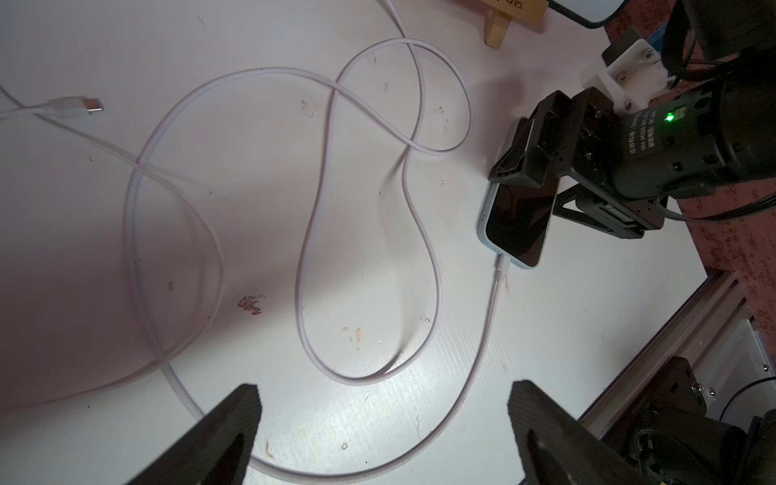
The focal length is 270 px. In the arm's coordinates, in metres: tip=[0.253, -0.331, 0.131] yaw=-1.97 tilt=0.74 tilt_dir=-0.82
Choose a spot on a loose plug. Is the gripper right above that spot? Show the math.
Loose plug: at (79, 106)
Spot straight below the gripper: (329, 342)
Error right in the image ≈ -0.165 m
Error up in the image ≈ 0.144 m
Image right, in the arm's axes = (cos(yaw), sin(yaw)) = (cos(-1.97), sin(-1.97)) = (-0.389, -0.921)
Image up, in the arm's axes = (-sin(yaw), cos(yaw)) = (0.921, -0.389)
Move = error right × image right + error up × image up = -0.165 × (-0.389, -0.921) + 0.144 × (0.921, -0.389) = (0.197, 0.096) m
New position = tip + move = (0.253, -0.331) + (0.197, 0.096) = (0.450, -0.235) m
Length of the move = √(0.197² + 0.096²) = 0.219 m
Lined up (within 0.02 m)? 0.219 ≥ 0.02, so no
